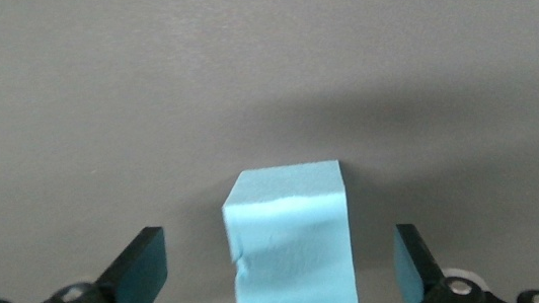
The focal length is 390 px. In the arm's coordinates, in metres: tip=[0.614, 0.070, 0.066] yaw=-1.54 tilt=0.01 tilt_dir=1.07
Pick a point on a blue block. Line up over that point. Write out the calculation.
Blue block: at (291, 255)
Going straight down, the gripper lands at: (282, 242)
Error right in the picture ≈ 0.004 m
Error up in the picture ≈ -0.006 m
Picture right, in the arm's axes = (cos(yaw), sin(yaw)) = (cos(-1.54), sin(-1.54)) = (0.031, -1.000)
Picture up, in the arm's axes = (-sin(yaw), cos(yaw)) = (1.000, 0.031)
Move = error right · picture right + error up · picture up = 0.004 · (0.031, -1.000) + (-0.006) · (1.000, 0.031) = (-0.006, -0.004) m
Goal = tip + move = (0.614, 0.070) + (-0.006, -0.004) = (0.608, 0.066) m
Length of the move = √((-0.006)² + (-0.004)²) = 0.007 m
Lined up already (within 0.02 m)? 0.007 < 0.02, so yes
